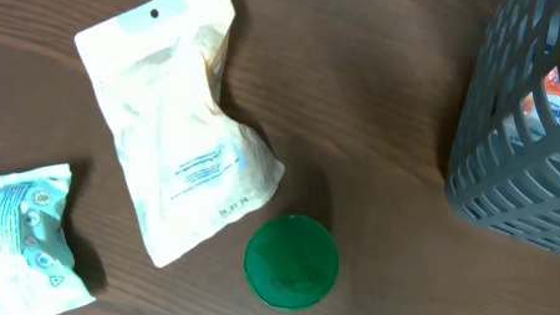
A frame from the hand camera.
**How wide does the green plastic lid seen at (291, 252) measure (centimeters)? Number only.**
6.2

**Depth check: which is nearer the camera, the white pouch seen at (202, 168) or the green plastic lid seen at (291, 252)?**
green plastic lid

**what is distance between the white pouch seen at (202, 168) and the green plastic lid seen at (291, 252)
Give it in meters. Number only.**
0.112

